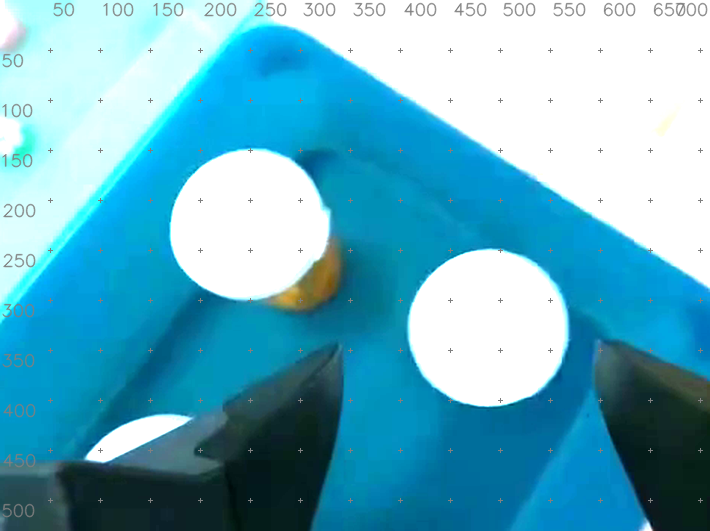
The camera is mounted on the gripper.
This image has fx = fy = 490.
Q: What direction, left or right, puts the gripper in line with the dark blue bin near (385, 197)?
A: left
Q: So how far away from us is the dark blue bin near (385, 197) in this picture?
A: approximately 8.8 inches
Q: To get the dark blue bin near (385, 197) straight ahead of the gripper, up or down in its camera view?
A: up
